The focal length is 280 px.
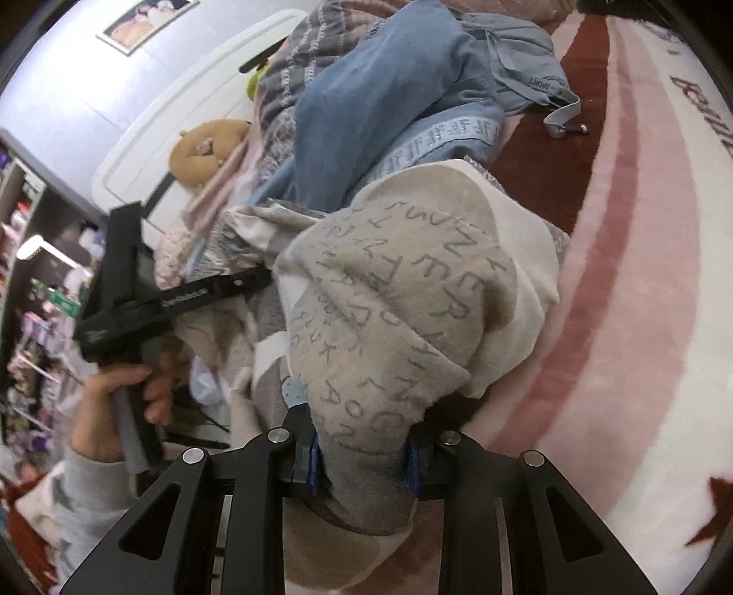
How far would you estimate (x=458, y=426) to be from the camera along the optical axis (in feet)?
0.344

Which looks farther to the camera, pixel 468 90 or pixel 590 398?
pixel 468 90

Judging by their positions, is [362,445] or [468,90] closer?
[362,445]

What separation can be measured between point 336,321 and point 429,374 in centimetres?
3.0

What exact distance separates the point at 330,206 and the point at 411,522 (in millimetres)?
201

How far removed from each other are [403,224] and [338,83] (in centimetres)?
16.1

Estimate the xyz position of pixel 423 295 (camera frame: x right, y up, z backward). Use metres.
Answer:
(0.015, 0.004, -0.067)

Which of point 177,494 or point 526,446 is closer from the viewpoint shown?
point 177,494

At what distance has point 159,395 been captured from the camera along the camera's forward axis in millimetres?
168

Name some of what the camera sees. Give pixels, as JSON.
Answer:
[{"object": "bed", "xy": [618, 274]}]

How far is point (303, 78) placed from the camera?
316mm

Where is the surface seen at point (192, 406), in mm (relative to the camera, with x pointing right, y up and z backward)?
(-776, -439, -1086)

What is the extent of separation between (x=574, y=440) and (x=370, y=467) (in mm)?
74

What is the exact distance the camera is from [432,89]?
0.484 feet

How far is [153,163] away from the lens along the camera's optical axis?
0.835 m

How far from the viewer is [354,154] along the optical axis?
6.73 inches

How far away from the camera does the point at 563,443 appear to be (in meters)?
0.074

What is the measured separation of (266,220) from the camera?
198 mm
